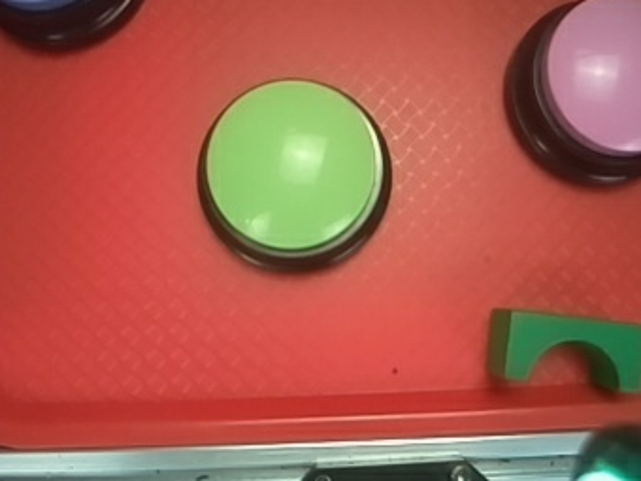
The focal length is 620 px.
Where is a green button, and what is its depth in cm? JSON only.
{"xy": [293, 168], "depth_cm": 26.1}
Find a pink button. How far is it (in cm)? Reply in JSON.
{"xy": [621, 76], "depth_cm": 26.5}
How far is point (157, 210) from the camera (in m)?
0.296
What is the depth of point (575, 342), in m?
0.270
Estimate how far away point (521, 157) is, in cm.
29.9
